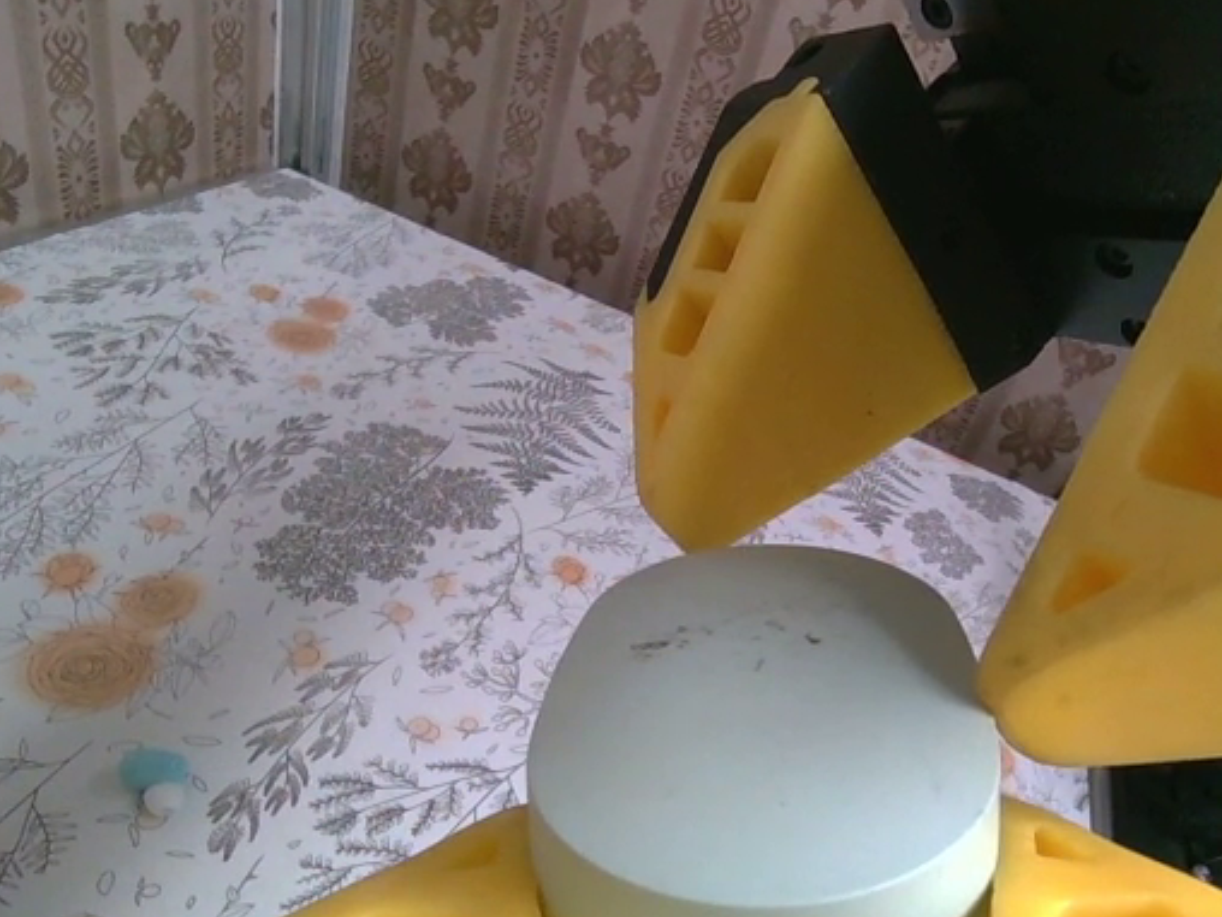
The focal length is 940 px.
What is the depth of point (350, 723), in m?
0.384
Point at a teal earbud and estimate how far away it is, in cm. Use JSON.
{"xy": [150, 771], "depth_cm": 33.0}
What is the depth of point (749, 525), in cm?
13.7
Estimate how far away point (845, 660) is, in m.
0.082
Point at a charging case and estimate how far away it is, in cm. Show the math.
Location: (761, 781)
Edge pixels: (530, 819), (997, 819)
Span in pixels = 997 - 530 = 467 px
Physical span ~ 3.4 cm
Distance = focal length * physical span / span in pixels = 940 * 3.4 / 467 = 6.8 cm
